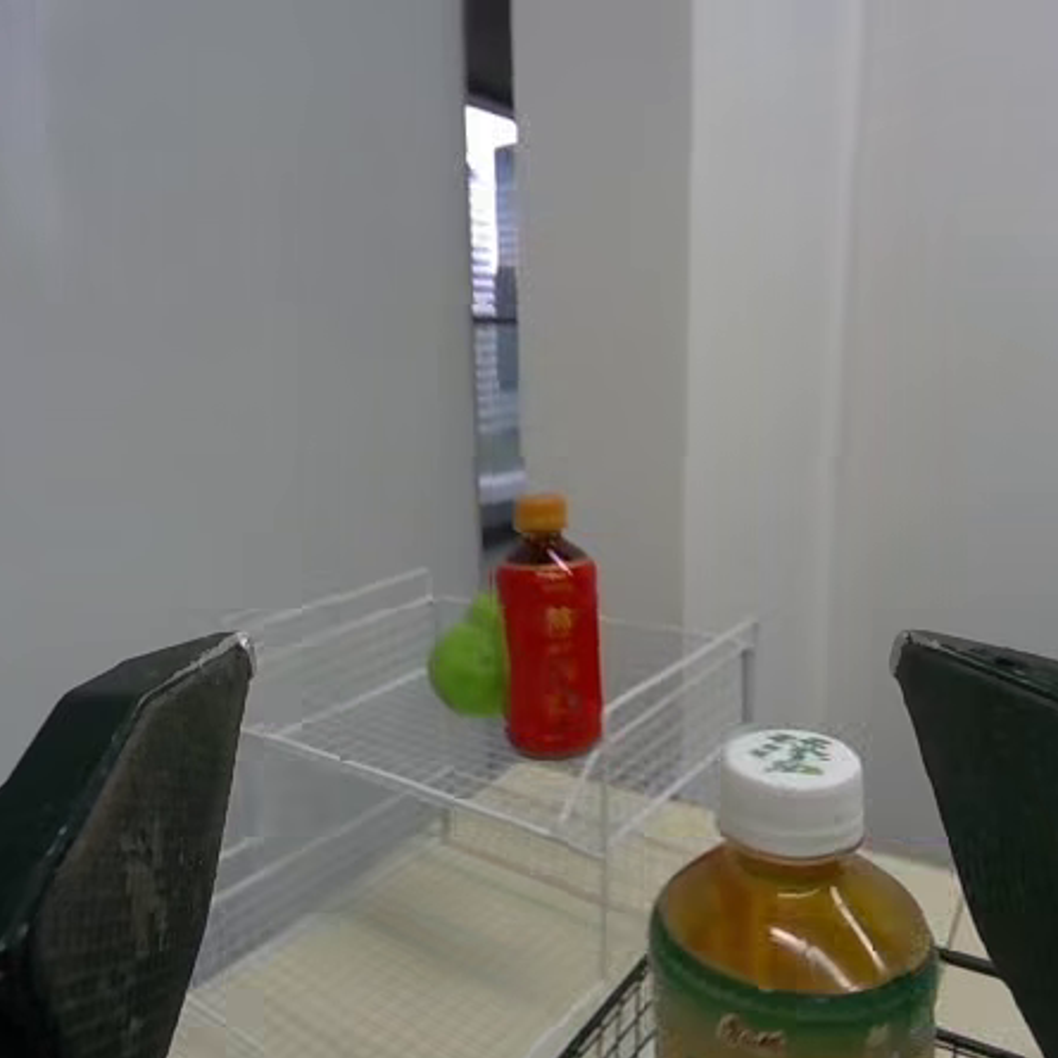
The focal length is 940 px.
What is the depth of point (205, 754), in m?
0.086
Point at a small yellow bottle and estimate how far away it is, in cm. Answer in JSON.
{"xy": [790, 949], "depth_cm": 19.5}
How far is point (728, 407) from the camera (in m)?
0.883
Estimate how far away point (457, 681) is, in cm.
58.5
